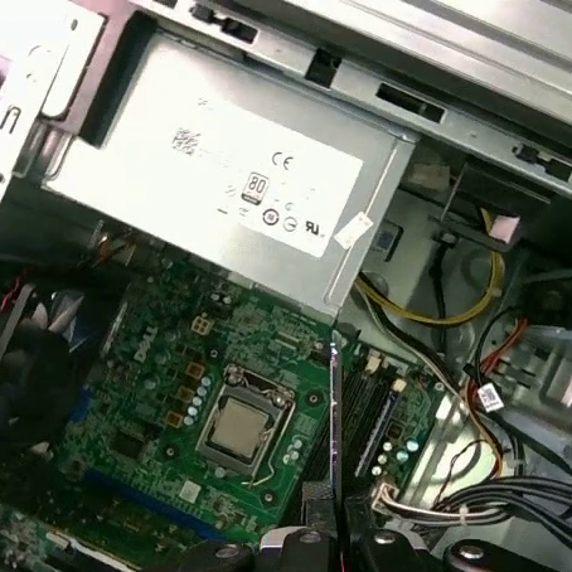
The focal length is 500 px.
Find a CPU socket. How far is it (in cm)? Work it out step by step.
Pixel: (248, 416)
Opposite edges: (224, 467), (260, 391)
Apparent size = √((260 - 224)² + (467 - 391)²) = 84 px
Physical size ≈ 5.8 cm
Depth = focal length × physical size / apparent size = 500 × 5.8 / 84 = 34.5 cm
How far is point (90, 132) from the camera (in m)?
0.200
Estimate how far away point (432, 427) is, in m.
0.347
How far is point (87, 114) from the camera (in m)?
0.195
